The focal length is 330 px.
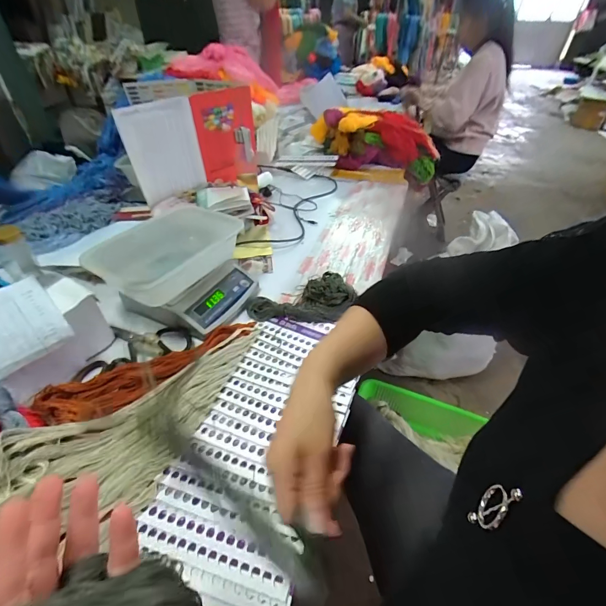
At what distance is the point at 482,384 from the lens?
1313 millimetres

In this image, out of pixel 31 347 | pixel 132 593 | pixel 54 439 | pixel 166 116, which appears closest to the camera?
pixel 132 593

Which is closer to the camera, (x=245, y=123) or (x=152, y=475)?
(x=152, y=475)

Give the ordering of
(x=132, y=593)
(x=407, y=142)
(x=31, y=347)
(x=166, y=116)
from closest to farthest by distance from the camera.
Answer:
1. (x=132, y=593)
2. (x=31, y=347)
3. (x=166, y=116)
4. (x=407, y=142)

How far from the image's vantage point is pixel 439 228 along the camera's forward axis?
2597 millimetres

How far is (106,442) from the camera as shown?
46.1 centimetres

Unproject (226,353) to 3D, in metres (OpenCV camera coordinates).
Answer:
(-0.137, 0.091, 0.602)

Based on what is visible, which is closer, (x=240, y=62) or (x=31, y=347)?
(x=31, y=347)

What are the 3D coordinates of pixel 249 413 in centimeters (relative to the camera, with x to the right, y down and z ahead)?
(-8.4, 17.3, 52.6)

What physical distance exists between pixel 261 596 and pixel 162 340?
44.2 cm

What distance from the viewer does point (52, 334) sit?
53.8cm

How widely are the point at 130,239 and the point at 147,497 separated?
491 millimetres

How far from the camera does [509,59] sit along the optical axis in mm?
1960

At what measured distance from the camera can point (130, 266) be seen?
0.69 m

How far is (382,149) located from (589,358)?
1336 mm

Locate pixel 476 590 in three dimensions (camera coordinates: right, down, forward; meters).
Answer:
(0.195, 0.324, 0.376)

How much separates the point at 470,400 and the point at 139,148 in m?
1.43

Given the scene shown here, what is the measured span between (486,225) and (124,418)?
1.13 metres

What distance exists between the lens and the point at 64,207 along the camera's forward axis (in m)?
0.99

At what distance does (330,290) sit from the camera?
732 mm

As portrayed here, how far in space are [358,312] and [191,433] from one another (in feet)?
1.03

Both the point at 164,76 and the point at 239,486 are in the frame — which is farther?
the point at 164,76

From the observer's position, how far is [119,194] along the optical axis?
1130mm
